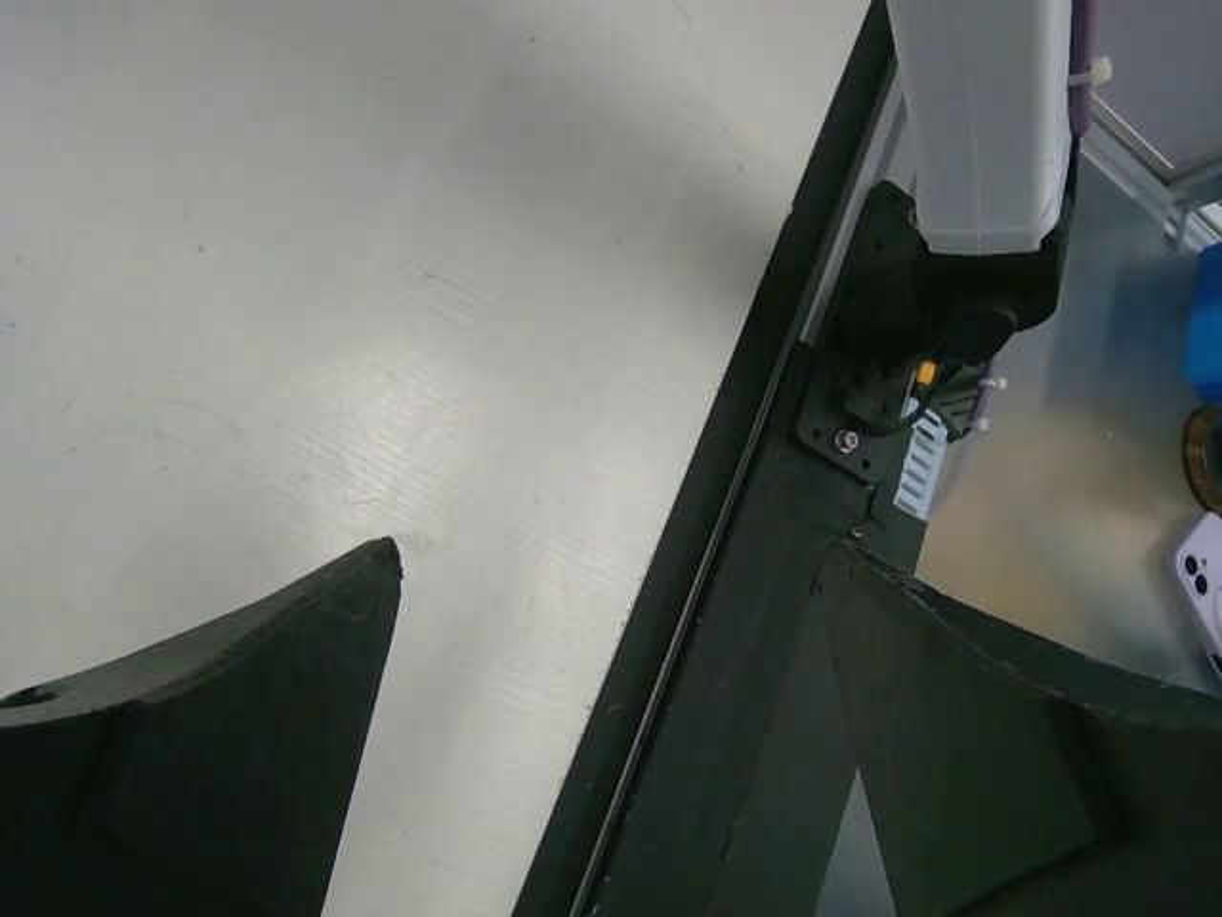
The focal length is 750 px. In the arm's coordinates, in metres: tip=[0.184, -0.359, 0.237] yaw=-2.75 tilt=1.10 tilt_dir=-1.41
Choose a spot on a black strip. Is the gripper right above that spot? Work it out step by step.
Black strip: at (673, 581)
Going straight down, the gripper lands at: (415, 580)
Offset right in the picture: about 0.137 m
Offset up in the picture: about 0.001 m
Picture right, in the arm's axes = (cos(yaw), sin(yaw)) = (cos(-2.75), sin(-2.75)) = (-0.924, -0.382)
Picture up, in the arm's axes = (-sin(yaw), cos(yaw)) = (0.382, -0.924)
Move = offset right * picture right + offset up * picture up = 0.137 * (-0.924, -0.382) + 0.001 * (0.382, -0.924) = (-0.126, -0.053) m
Target = tip + move = (0.184, -0.359) + (-0.126, -0.053) = (0.058, -0.412) m
Distance to move = sqrt((-0.126)^2 + (-0.053)^2) = 0.137 m
Lined up (within 0.02 m)? 0.137 >= 0.02, so no
